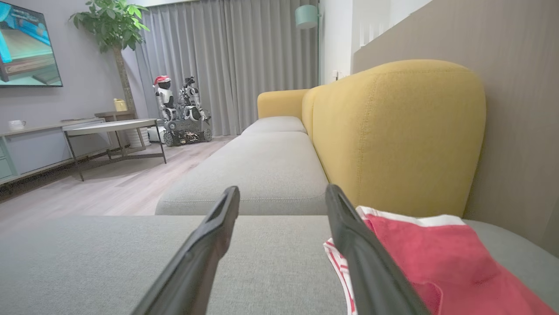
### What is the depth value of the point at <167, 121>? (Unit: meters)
3.25

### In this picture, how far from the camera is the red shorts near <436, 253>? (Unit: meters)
0.20

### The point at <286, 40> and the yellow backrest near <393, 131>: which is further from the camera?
point at <286, 40>

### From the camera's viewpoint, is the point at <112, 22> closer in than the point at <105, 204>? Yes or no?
no

